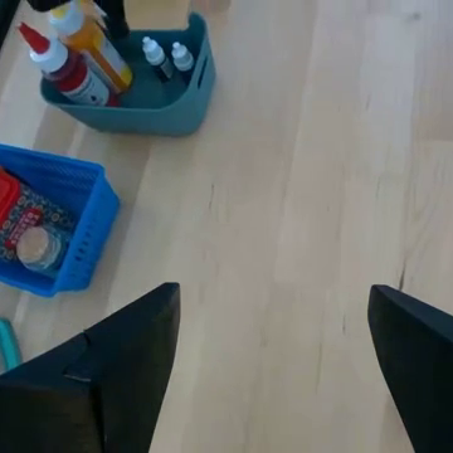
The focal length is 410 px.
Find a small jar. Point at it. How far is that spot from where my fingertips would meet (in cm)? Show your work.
Where the fingertips would meet: pixel (273, 301), depth ≈ 11.0 cm
Small jar: pixel (43, 244), depth ≈ 32.1 cm
Forward = object depth − fingertip depth = 32.1 − 11.0 = 21.1 cm
Right of the fingertips ≈ -16.2 cm
Down from the fingertips ≈ -0.8 cm
Straight-line distance = √(forward² + right² + down²) = √(21.1² + (-16.2)² + (-0.8)²) = 26.6 cm
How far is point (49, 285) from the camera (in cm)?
32.4
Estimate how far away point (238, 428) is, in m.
0.303
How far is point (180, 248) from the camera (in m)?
0.358
